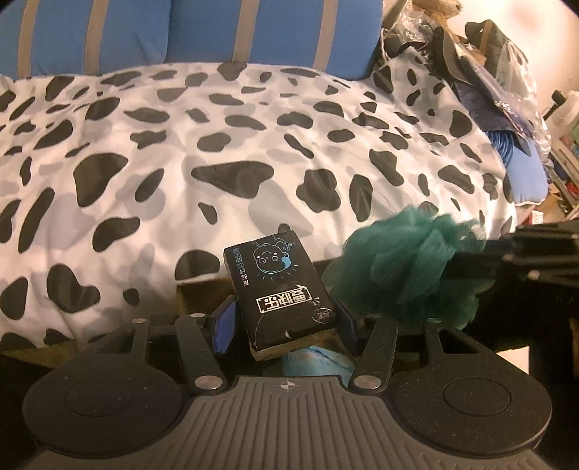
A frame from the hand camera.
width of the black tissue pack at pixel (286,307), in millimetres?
47 mm
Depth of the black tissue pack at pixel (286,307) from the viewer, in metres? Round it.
0.14 m
